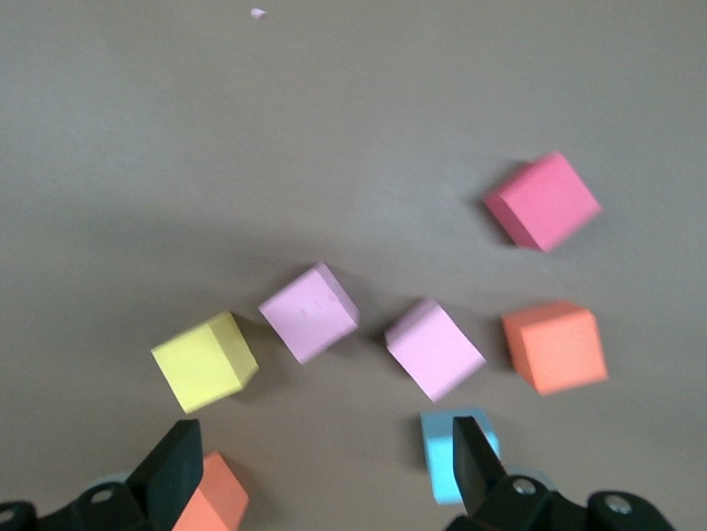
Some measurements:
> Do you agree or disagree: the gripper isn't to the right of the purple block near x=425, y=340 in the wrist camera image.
Agree.
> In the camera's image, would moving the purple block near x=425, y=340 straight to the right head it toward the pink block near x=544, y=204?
Yes.
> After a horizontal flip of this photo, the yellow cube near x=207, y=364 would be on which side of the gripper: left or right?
Right.
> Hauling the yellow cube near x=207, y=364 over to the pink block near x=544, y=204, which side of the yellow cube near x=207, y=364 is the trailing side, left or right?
Left.
